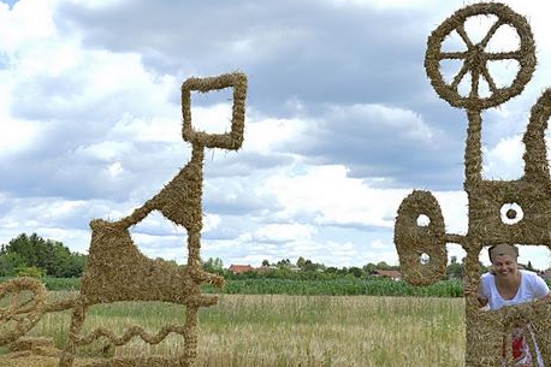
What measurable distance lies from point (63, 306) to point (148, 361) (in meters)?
1.05

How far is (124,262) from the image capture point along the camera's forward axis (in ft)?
21.4

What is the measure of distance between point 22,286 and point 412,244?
3.80 m

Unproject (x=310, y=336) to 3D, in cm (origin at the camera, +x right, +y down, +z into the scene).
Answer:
(60, 258, 1203)

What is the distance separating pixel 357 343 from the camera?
427 inches

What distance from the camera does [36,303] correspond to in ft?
23.0

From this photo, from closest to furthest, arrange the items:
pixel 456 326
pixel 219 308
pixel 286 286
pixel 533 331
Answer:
pixel 533 331, pixel 456 326, pixel 219 308, pixel 286 286

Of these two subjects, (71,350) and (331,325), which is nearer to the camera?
(71,350)

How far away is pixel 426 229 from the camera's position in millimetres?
5601

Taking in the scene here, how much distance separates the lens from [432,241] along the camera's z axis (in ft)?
18.2

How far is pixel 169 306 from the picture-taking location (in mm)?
20171

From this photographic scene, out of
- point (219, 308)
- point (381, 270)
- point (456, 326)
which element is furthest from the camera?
point (381, 270)

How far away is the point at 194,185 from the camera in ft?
21.1

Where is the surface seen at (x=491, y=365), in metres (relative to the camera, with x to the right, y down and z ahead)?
(1.61, 1.36, 5.24)

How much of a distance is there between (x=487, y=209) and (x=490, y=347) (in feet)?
3.38

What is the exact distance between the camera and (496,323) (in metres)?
5.25

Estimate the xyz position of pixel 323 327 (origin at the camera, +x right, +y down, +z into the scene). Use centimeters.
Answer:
(88, 268, 1321)

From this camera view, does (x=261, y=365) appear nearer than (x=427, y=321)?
Yes

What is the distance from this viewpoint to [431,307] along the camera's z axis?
61.3ft

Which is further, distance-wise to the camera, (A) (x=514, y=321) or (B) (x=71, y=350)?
(B) (x=71, y=350)

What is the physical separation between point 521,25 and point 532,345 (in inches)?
95.5

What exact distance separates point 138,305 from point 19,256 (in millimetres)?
40231

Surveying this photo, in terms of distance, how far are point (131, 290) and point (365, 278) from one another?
29.5 meters
